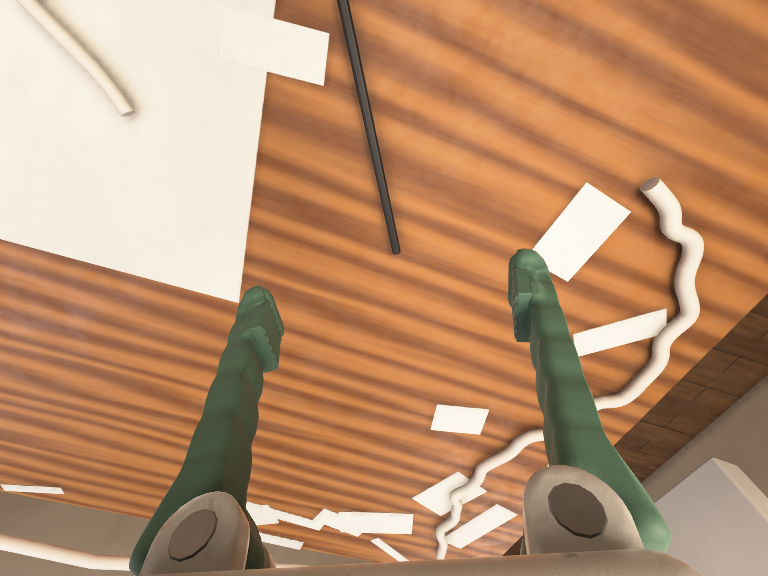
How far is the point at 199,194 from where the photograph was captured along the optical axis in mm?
432

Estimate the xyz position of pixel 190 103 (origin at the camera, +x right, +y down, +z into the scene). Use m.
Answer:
(-0.231, -0.220, 0.383)

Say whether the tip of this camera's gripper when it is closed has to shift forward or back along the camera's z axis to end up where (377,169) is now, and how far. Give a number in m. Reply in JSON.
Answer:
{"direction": "forward", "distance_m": 0.228}

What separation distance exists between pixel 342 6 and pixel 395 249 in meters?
0.273

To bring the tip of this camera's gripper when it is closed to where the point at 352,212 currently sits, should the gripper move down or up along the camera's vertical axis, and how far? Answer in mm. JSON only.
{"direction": "up", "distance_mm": 107}

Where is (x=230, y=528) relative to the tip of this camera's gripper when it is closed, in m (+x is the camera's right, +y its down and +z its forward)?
(-0.035, 0.047, -0.111)

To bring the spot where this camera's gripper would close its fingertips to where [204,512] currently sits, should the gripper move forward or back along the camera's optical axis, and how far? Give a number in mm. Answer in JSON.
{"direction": "back", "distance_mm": 107}

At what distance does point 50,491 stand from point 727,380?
2541mm

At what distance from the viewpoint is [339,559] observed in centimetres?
208.4

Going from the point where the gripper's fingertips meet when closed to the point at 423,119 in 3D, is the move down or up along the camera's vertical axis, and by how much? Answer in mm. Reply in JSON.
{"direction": "up", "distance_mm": 207}

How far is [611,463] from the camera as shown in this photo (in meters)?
0.068

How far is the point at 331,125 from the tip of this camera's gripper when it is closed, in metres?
0.304

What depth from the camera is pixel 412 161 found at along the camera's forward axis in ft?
1.347

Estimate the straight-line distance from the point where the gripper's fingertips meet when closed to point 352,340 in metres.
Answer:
0.379

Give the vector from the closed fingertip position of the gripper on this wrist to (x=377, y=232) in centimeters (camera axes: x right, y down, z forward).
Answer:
(-1.2, -8.2, 27.8)

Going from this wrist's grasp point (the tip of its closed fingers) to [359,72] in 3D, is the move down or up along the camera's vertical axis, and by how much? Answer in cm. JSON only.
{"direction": "up", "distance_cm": 24.4}

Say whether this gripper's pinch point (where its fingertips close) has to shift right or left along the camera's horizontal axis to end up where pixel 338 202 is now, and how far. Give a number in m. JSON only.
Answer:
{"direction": "left", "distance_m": 0.065}

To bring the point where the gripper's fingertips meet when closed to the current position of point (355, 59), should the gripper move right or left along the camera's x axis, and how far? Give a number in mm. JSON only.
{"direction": "left", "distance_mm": 34}

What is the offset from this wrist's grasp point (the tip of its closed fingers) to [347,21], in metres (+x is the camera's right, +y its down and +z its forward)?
(-0.042, -0.284, 0.161)
